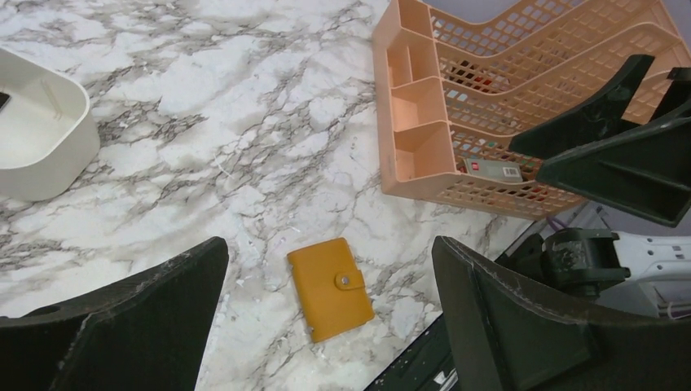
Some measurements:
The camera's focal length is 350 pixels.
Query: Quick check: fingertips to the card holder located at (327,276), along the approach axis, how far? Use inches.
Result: The forward distance from the fingertips along the gripper's axis to the card holder located at (327,276) is 4.5 in.
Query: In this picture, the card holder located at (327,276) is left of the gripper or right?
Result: The side of the gripper that the card holder located at (327,276) is on is the left.
